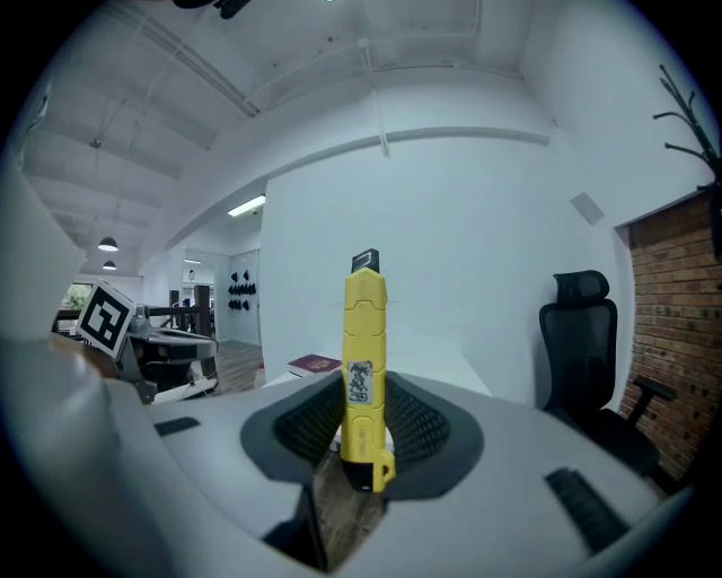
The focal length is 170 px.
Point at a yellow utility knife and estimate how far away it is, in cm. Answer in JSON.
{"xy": [362, 312], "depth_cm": 11.0}
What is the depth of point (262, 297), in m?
1.222
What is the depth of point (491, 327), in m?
0.776
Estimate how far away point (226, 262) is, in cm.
415.0
